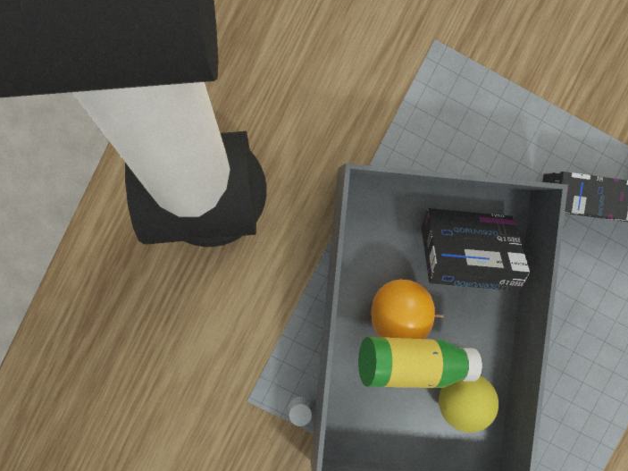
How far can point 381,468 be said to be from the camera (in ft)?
2.05

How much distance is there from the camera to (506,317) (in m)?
0.64

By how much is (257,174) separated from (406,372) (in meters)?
0.22

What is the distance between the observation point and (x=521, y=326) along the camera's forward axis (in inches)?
24.54

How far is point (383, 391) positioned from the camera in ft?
2.08

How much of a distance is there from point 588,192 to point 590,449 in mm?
273

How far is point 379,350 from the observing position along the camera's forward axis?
1.759ft

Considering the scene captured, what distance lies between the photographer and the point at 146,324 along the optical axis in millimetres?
623

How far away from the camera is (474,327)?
636mm

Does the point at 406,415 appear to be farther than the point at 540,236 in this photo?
Yes

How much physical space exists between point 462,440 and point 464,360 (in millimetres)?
127

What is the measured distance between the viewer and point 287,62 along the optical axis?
24.24 inches

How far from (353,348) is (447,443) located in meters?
0.14

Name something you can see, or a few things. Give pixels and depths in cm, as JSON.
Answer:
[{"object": "bottle", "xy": [415, 363], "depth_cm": 54.2}, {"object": "cap", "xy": [299, 411], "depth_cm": 61.0}, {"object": "ball", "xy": [469, 405], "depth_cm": 58.4}, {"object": "box", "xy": [473, 250], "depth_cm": 57.3}]

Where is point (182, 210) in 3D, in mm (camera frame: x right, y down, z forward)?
(-94, -18, 447)

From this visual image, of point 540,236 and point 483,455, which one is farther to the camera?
point 483,455

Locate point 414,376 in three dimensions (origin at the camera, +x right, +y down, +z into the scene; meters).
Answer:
(0.088, 0.123, 0.543)
